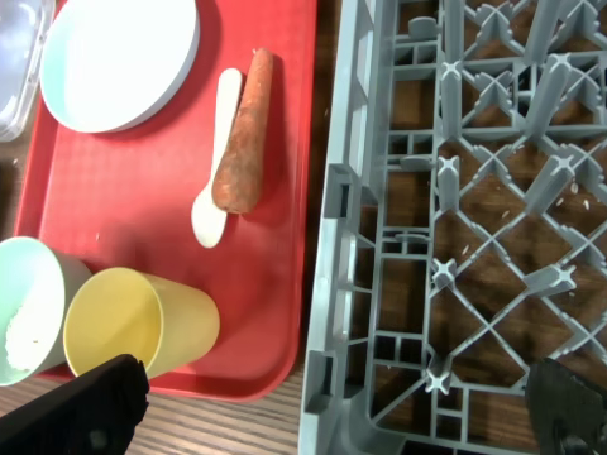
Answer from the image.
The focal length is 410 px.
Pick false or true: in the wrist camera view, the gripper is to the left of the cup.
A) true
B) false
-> B) false
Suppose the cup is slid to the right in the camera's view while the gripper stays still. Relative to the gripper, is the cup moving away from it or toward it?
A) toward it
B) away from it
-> A) toward it
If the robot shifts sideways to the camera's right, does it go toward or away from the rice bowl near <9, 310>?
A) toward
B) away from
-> B) away from
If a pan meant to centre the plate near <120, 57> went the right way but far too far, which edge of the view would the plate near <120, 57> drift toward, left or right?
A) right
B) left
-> A) right
